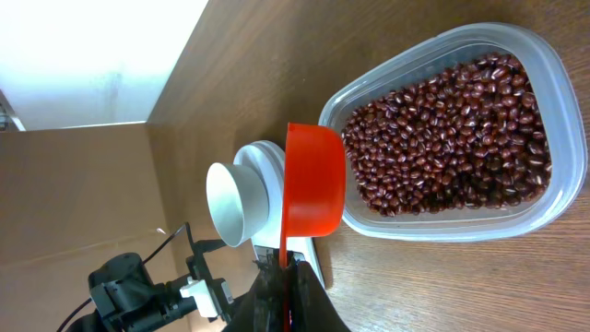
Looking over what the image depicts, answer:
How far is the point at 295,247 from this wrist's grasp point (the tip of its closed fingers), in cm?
32.3

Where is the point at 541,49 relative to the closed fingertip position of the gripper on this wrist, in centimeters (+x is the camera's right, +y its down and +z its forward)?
(11.4, -8.8, 4.0)

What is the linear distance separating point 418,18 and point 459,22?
3.6 cm

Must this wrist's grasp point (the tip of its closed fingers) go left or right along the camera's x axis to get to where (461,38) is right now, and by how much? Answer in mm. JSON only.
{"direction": "right", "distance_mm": 90}

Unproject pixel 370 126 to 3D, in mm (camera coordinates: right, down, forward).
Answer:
(62, -31, 241)

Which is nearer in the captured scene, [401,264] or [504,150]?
[504,150]

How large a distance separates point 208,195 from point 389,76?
0.347 metres

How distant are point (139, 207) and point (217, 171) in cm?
82.4

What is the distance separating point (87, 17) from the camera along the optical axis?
54.0 cm

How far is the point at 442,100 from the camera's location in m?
0.202

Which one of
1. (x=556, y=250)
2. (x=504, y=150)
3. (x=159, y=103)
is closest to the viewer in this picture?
(x=504, y=150)

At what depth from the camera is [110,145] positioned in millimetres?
1095

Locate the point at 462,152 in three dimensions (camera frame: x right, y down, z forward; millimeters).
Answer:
(112, -8, 197)

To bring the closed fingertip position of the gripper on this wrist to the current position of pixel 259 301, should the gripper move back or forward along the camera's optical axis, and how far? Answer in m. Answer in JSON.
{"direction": "back", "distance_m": 0.029}

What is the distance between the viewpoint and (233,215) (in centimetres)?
47.3

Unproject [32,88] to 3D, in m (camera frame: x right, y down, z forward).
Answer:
(-0.652, -0.194, 0.744)

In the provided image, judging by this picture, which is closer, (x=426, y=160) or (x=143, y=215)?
(x=426, y=160)

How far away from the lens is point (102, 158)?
1.076 m

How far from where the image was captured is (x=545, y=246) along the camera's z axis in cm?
20.2

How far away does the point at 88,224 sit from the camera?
1020mm

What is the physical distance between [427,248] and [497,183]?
0.381 ft

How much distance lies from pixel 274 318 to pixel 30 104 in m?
1.066

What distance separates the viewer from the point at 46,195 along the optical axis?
0.973 m

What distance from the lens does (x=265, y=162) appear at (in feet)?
1.335

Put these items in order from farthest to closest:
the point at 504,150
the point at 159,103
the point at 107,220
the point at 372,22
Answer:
the point at 107,220, the point at 159,103, the point at 372,22, the point at 504,150

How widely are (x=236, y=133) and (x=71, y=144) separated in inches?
32.44
